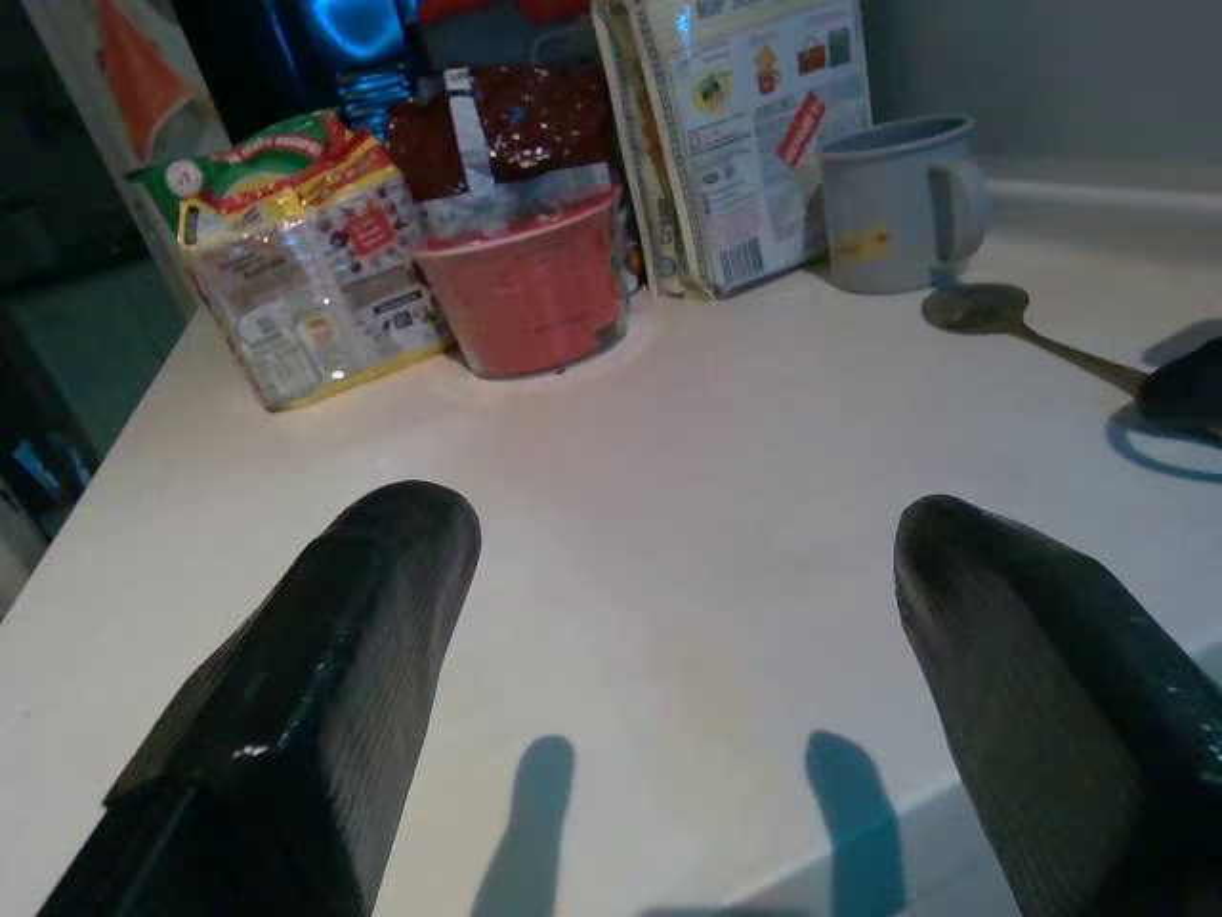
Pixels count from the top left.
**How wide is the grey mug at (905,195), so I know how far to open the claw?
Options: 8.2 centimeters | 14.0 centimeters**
8.2 centimeters

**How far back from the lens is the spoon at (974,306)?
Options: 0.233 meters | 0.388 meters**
0.388 meters

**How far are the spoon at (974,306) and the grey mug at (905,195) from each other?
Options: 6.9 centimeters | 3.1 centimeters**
6.9 centimeters

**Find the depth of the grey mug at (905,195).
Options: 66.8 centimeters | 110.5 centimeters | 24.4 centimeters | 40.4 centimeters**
40.4 centimeters

